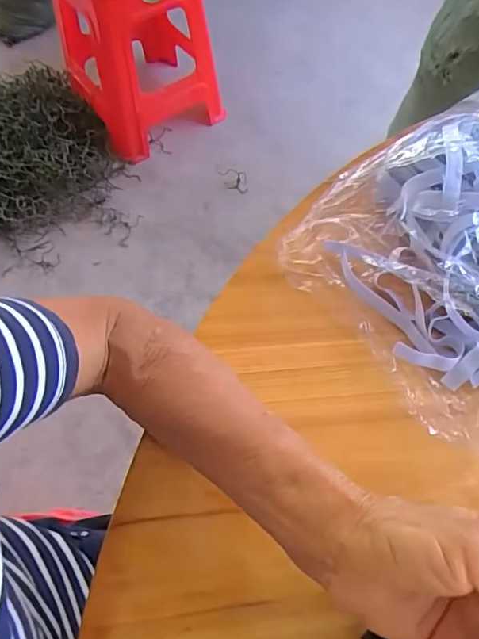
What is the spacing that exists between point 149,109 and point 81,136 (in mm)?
218

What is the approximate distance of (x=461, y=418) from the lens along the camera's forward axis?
1.146 feet

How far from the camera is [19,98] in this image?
1.47m

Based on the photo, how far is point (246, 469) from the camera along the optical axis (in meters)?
0.26

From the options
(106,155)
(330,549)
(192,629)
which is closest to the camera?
(330,549)

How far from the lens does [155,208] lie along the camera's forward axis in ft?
4.68

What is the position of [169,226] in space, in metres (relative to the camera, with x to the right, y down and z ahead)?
(-0.201, -0.270, 1.410)

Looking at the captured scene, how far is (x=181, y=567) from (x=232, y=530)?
37mm

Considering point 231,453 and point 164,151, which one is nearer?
point 231,453

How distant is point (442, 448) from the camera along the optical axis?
0.34 meters

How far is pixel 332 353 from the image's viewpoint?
0.38 m

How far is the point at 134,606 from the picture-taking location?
303 millimetres

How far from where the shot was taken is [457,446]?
33.9cm

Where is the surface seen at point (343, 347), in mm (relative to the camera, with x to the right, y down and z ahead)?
(81, 21, 377)

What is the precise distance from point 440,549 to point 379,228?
0.785 ft

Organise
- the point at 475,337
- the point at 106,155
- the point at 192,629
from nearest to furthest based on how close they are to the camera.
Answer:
the point at 192,629
the point at 475,337
the point at 106,155

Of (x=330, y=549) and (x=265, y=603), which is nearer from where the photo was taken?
(x=330, y=549)

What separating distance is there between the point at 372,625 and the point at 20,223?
1.35 metres

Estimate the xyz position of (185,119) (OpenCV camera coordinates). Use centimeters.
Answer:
(-17.0, -62.7, 150.8)

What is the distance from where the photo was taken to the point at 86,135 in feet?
4.75

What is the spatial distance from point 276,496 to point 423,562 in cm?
7.4

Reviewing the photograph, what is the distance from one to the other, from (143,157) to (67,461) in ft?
2.94

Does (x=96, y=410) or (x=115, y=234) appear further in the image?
(x=115, y=234)
